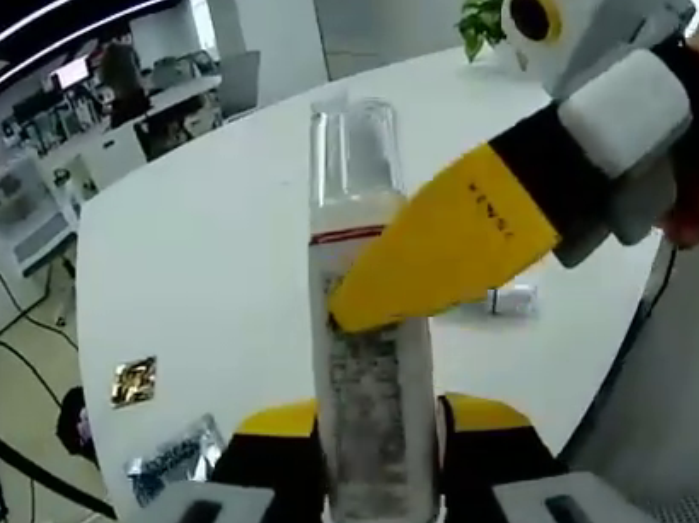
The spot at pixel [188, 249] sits 0.53 m from the camera.
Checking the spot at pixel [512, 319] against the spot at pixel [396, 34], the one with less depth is the spot at pixel [512, 319].
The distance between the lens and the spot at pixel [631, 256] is 0.33 m.
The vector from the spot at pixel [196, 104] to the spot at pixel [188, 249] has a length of 2.60 m.
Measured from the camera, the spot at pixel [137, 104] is 1.96 m away.
